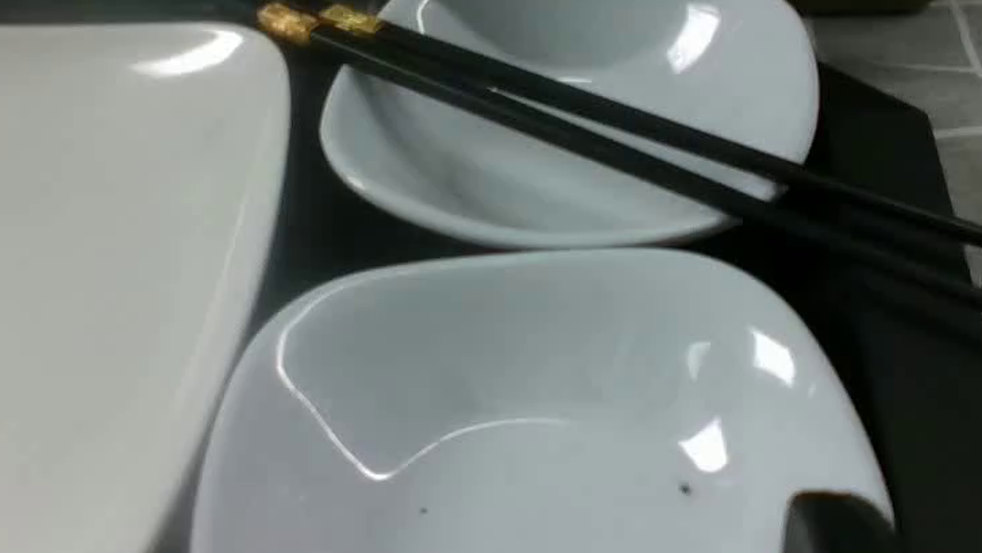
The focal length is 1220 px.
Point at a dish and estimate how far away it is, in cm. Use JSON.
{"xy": [528, 430], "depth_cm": 27.2}
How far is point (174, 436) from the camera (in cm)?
25.9
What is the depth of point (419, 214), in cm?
30.6
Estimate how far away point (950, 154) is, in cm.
34.6
